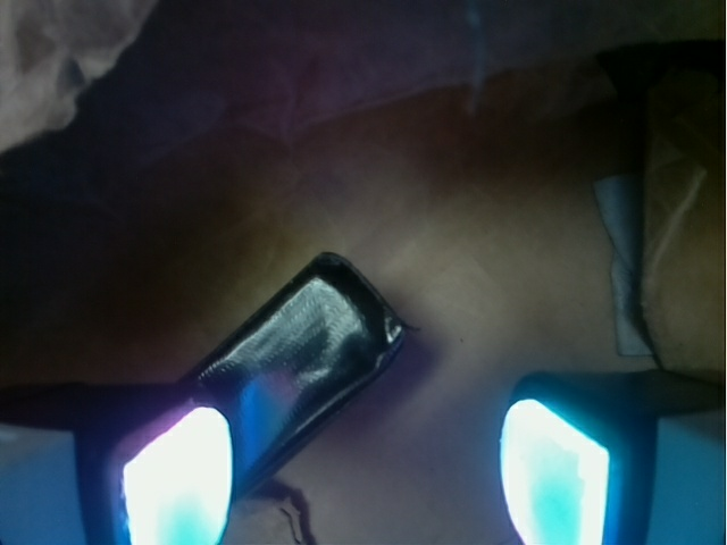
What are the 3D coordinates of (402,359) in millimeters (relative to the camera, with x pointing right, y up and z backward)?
(15, -21, -97)

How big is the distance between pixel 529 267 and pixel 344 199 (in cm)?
5.1

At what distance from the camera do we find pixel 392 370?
9.7cm

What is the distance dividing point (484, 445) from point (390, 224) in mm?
60

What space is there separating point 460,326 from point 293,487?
0.060 meters

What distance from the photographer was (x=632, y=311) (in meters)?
0.088

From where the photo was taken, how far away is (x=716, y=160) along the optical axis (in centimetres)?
8.5

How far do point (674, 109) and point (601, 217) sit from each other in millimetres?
34

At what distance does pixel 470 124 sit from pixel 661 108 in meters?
0.049

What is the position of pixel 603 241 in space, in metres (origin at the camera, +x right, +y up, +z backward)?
(0.066, 0.009, -0.092)

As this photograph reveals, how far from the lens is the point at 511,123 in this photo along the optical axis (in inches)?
3.90

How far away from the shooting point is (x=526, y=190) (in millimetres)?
99

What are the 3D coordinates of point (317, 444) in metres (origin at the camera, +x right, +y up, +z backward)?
(-0.007, -0.043, -0.096)

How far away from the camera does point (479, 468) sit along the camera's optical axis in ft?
0.288

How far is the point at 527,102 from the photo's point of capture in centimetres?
9.8

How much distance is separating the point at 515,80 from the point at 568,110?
0.018m

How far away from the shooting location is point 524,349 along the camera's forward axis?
9.1 cm

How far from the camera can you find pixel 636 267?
0.291 feet
